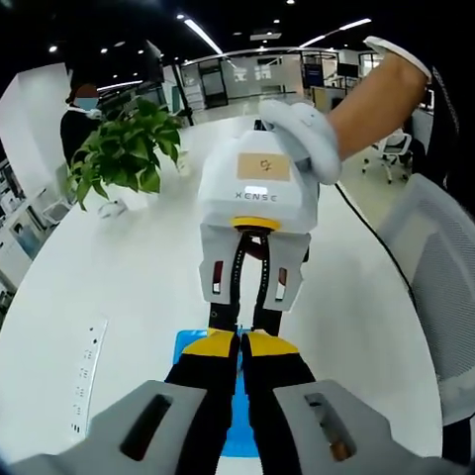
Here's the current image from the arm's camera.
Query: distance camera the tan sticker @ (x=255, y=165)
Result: Roughly 96 mm from the viewpoint.
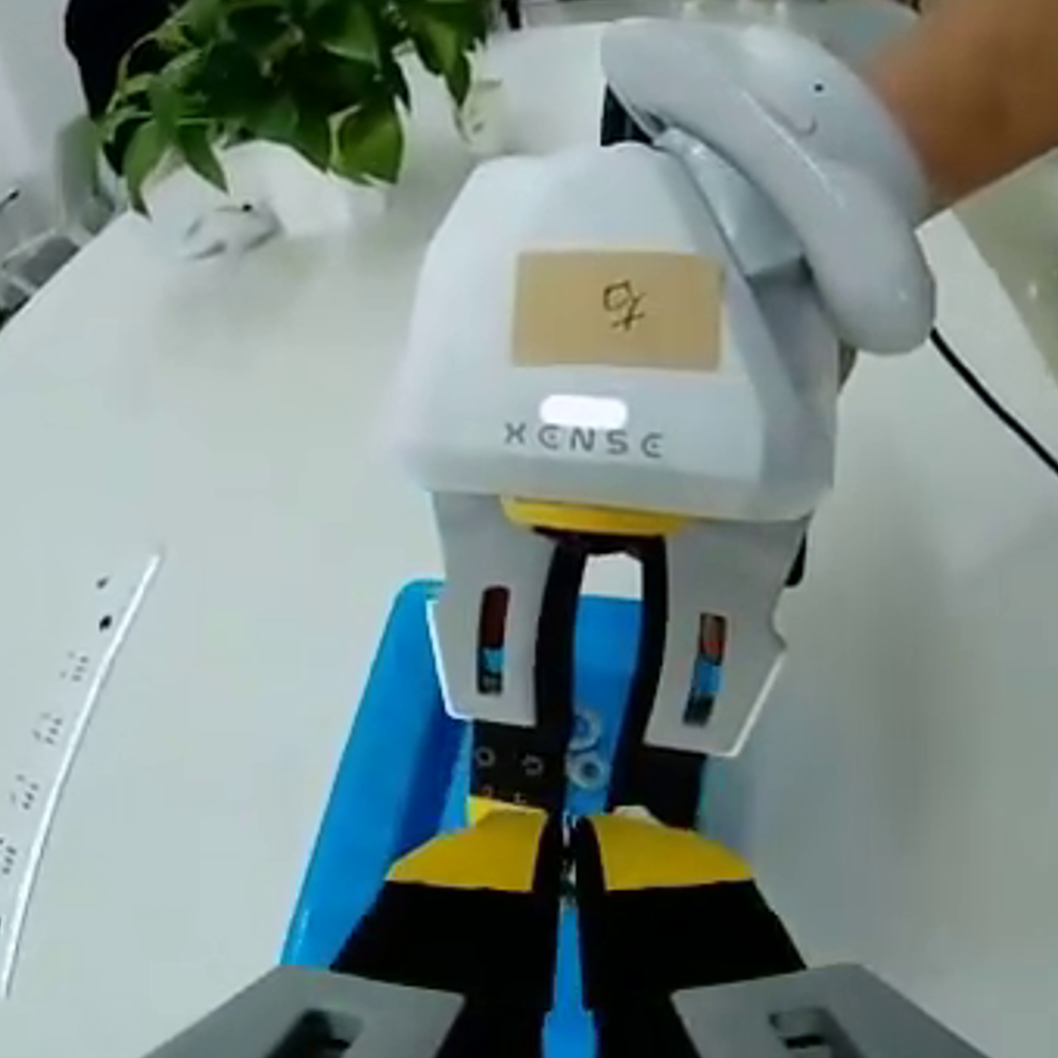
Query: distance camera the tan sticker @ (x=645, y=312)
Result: Roughly 76 mm from the viewpoint.
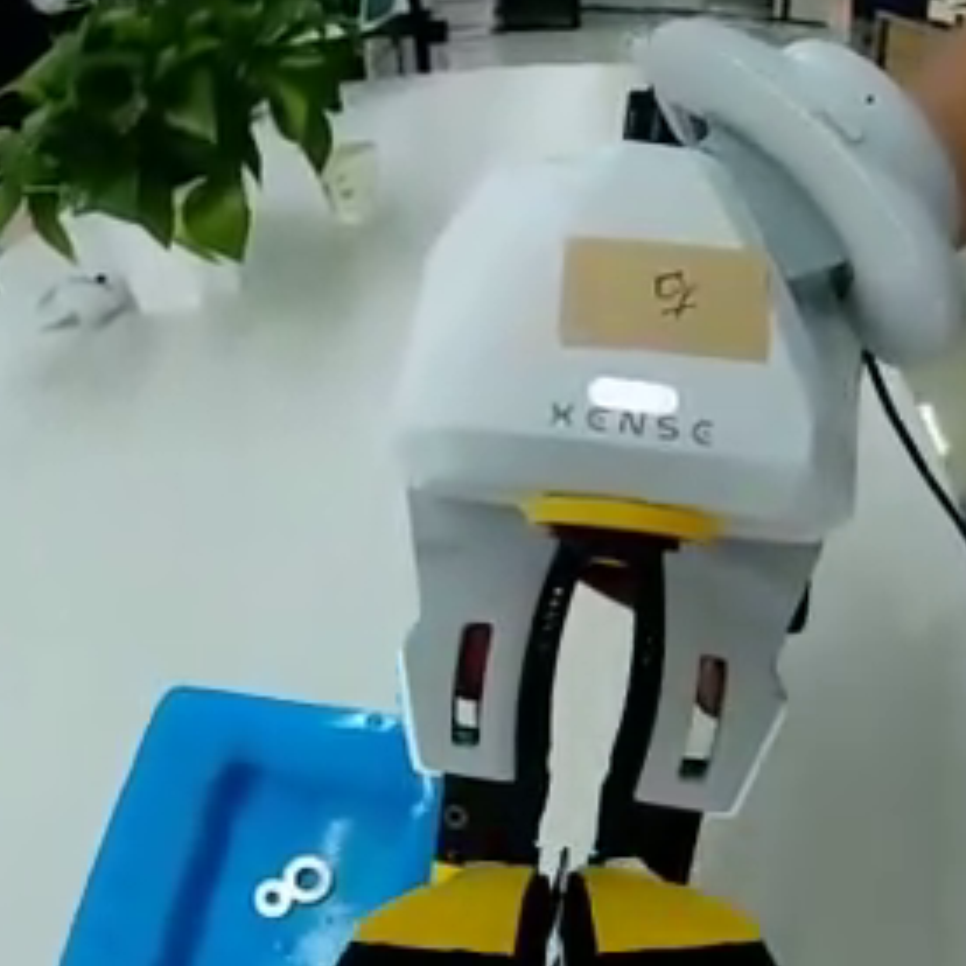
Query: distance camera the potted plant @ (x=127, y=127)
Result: Roughly 435 mm from the viewpoint.
